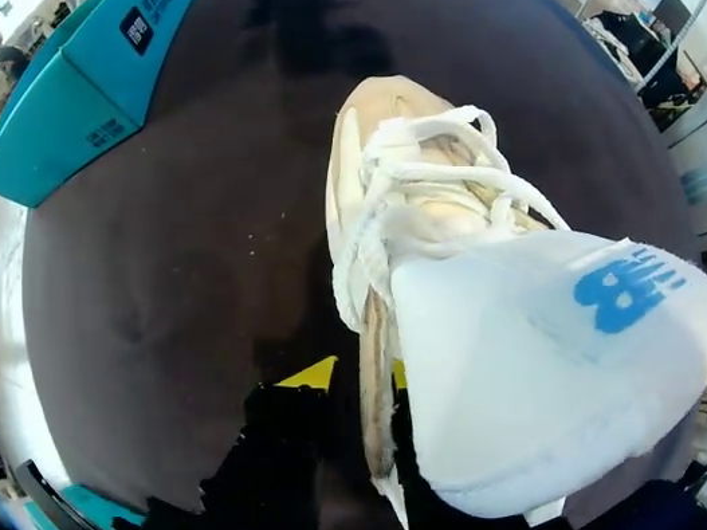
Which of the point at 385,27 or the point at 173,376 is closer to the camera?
the point at 173,376

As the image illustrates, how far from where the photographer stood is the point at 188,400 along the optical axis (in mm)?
169

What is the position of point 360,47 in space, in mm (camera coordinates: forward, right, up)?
(207, 4, 201)

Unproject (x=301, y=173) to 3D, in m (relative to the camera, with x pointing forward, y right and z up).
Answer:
(0.189, -0.037, 0.063)

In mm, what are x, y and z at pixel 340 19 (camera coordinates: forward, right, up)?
(216, -17, 258)

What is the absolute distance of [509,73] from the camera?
7.78 inches

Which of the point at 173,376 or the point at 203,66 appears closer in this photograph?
the point at 173,376

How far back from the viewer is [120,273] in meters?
0.186

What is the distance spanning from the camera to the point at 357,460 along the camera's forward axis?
159mm

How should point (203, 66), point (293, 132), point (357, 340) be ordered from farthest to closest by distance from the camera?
point (203, 66)
point (293, 132)
point (357, 340)

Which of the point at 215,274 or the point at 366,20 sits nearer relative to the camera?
the point at 215,274

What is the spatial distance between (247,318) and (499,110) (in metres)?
0.255

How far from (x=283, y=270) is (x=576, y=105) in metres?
0.322

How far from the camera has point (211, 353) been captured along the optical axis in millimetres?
174

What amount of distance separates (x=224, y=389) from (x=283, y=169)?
0.161 m

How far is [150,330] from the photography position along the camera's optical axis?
0.583 feet

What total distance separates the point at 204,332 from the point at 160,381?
0.217 ft

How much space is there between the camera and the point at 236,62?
0.212m

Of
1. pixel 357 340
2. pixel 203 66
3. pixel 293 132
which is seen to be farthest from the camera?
pixel 203 66

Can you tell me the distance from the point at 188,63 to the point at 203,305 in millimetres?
268

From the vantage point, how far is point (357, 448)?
0.525ft

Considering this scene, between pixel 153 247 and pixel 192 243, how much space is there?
0.138ft

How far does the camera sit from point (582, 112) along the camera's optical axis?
0.621 feet
